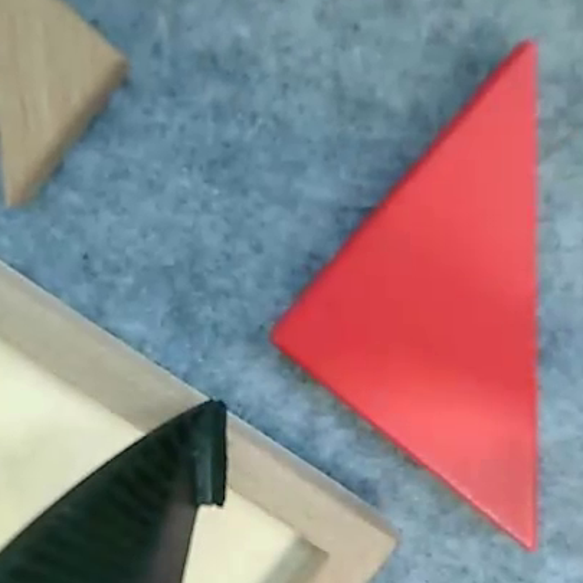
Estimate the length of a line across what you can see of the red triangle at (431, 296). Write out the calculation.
Physical size ≈ 4.4 cm
Endpoints: (298, 297), (536, 296)
Size in pixels = √((536 − 298)² + (297 − 296)²) = 238 px
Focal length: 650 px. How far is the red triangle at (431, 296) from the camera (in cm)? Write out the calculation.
Depth = focal length × physical size / size in pixels = 650 × 4.4 / 238 = 12.0 cm
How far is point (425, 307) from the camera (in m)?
0.121
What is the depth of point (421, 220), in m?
0.118
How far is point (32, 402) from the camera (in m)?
0.134
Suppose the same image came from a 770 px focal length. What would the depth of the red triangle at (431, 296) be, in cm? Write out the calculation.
Depth = focal length × physical size / size in pixels = 770 × 4.4 / 238 = 14.2 cm
